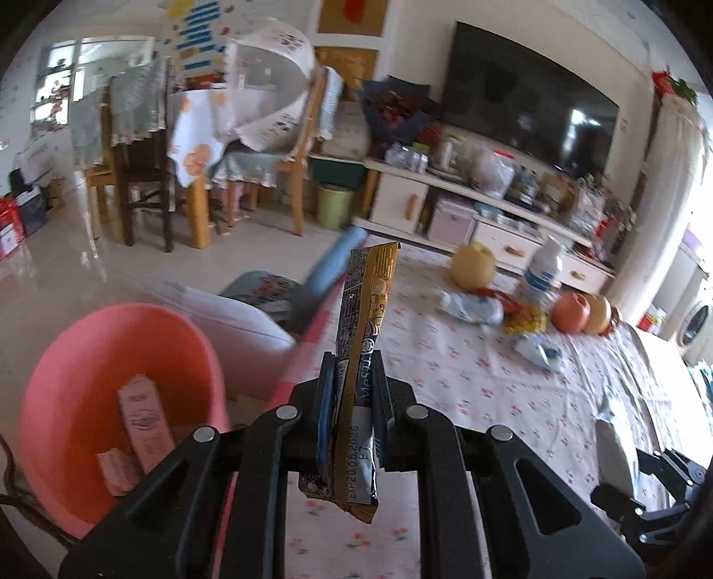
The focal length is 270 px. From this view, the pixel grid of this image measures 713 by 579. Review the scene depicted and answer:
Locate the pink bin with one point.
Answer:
(88,366)

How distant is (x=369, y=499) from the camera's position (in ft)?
0.248

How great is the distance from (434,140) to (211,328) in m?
1.461

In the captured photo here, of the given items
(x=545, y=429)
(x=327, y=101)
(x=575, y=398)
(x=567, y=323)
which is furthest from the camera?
(x=327, y=101)

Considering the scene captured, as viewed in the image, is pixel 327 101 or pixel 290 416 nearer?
pixel 290 416

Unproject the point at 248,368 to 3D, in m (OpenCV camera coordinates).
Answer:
(-0.114, 0.085, 0.277)

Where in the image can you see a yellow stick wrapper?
[362, 339]

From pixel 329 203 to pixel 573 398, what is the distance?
4.704ft

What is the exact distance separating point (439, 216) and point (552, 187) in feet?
2.687

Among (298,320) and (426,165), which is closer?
(298,320)

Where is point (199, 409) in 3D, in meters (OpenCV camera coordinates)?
(-0.177, 0.138, 0.259)

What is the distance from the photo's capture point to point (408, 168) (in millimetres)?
1231

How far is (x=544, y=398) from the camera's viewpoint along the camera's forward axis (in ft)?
0.837

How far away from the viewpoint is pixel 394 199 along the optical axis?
1337 mm

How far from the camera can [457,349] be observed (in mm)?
309

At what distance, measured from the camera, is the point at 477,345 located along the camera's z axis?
0.319 metres

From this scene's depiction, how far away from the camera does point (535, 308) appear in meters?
0.343

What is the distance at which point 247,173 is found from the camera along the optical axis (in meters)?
1.197

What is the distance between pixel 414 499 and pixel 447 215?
51.94 inches
